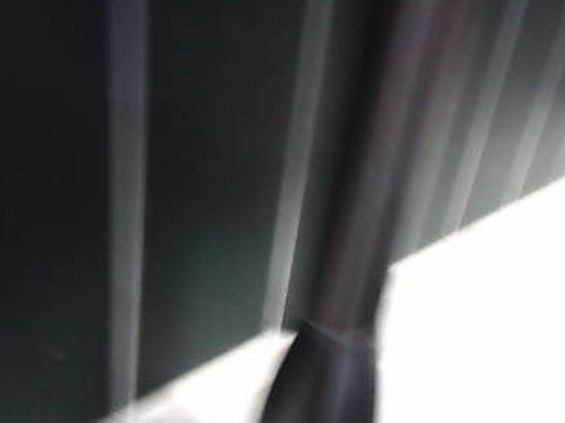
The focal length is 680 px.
Report the depth value at the spot at pixel (x=532, y=368).
A: 3.9 inches
B: 1.9 inches
C: 7.9 inches
D: 16.1 inches
D
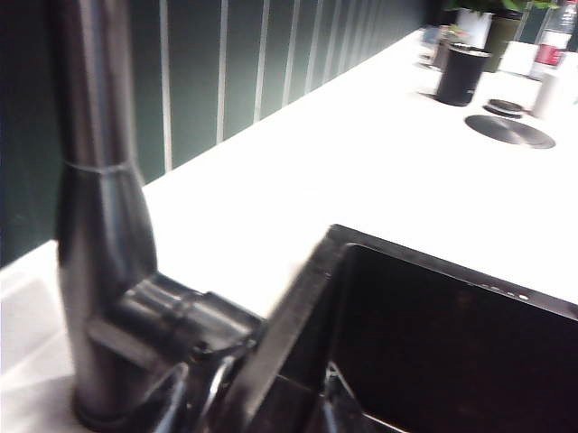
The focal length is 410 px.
Report the depth value at the round dark disc @ (x=512, y=129).
A: 14.1 inches
B: 30.2 inches
C: 9.6 inches
D: 20.6 inches
B
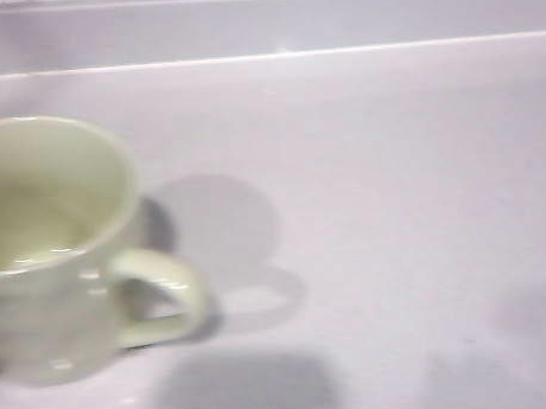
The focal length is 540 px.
Report the depth value at the spot at pixel (x=329, y=197).
A: 13.8 inches
B: 23.8 inches
A
